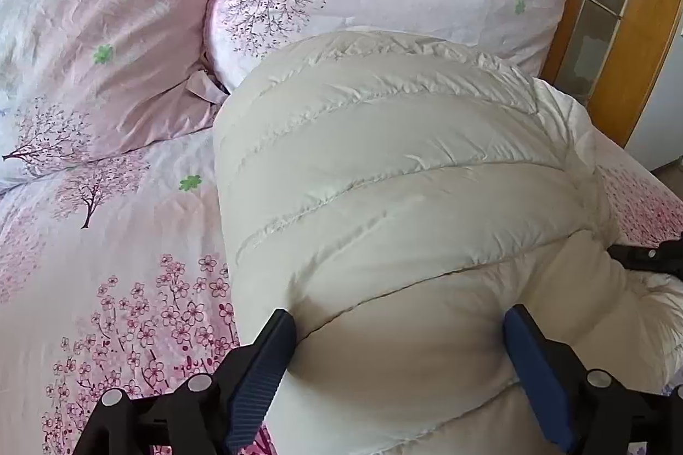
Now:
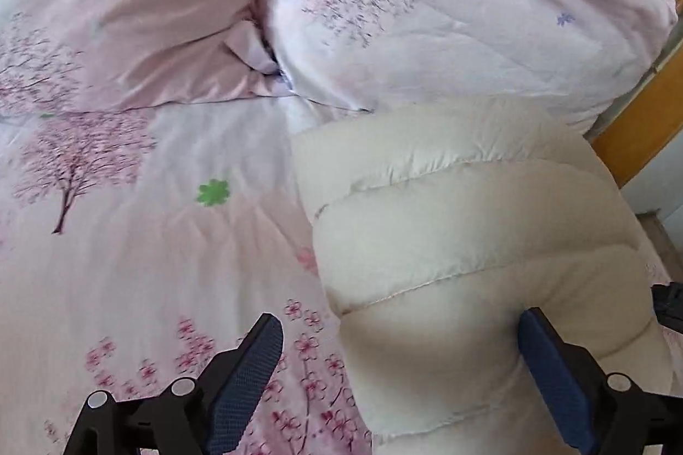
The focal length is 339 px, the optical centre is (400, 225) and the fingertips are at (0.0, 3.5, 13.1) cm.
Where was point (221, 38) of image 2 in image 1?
[183, 86]
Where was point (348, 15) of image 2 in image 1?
[265, 43]
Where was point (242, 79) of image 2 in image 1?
[206, 112]
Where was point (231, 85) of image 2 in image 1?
[199, 117]
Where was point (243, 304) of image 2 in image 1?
[205, 240]
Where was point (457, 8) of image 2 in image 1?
[342, 8]
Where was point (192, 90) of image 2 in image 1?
[171, 126]
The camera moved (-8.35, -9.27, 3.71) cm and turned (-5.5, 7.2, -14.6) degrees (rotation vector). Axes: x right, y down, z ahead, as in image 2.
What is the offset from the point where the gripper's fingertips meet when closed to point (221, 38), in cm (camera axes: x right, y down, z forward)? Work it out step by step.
In image 1: (183, 86)
Lens distortion: too large to triangulate
Depth by eye ≈ 21.4 cm
Right of the camera ≈ -14.4 cm
Down from the camera ≈ -15.1 cm
Offset = (right, down, depth) - fingertips = (-14.4, -15.1, 21.4) - (0.0, 3.5, 13.1) = (-14.4, -18.6, 8.3) cm
Would closing now pinch that exact spot? no
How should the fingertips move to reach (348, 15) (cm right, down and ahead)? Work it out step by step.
In image 1: (265, 43)
Lens distortion: too large to triangulate
Depth by eye ≈ 23.8 cm
Right of the camera ≈ -4.2 cm
Down from the camera ≈ -17.3 cm
Offset = (right, down, depth) - fingertips = (-4.2, -17.3, 23.8) - (0.0, 3.5, 13.1) = (-4.2, -20.8, 10.7) cm
Would closing now pinch that exact spot? no
